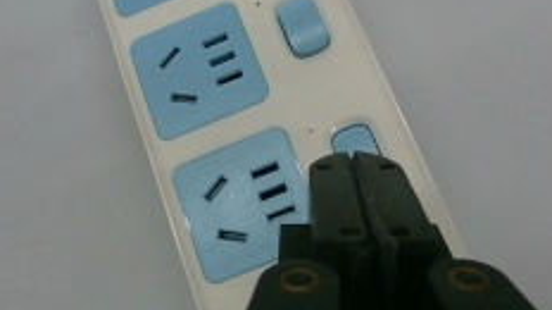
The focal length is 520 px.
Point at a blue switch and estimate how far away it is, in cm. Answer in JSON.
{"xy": [303, 27], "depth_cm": 14.9}
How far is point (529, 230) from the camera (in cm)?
15.9
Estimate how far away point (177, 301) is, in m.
0.164
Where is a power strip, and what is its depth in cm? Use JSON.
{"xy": [258, 89], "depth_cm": 14.7}
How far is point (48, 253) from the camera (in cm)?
17.3
